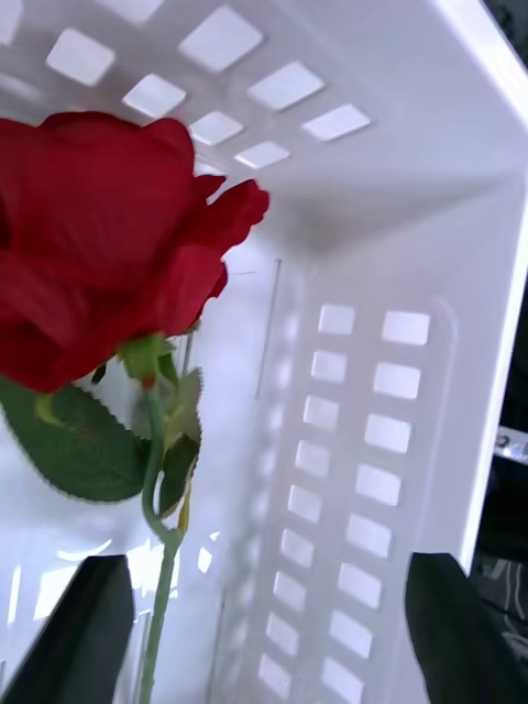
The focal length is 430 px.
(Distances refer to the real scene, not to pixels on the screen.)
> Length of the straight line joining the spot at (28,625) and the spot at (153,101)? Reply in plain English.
~0.201 metres
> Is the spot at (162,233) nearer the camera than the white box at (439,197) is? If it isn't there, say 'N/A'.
yep
